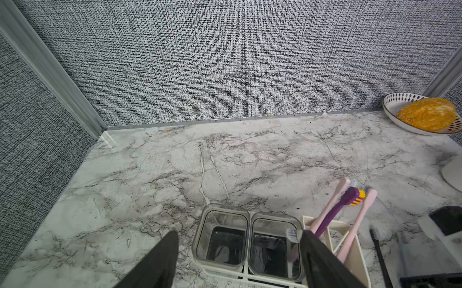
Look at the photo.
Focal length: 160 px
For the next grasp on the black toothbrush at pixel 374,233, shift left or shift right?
Right.
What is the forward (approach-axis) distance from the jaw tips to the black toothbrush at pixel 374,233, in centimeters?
Approx. 14.9 centimeters.
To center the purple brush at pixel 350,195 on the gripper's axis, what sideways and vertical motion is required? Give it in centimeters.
13.2 centimeters to the right, then 4.3 centimeters down.
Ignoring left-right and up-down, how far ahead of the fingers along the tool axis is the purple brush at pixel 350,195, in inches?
Approx. 3.1 inches.
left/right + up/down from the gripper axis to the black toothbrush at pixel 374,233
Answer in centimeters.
27.3 centimeters to the right, then 19.9 centimeters down.
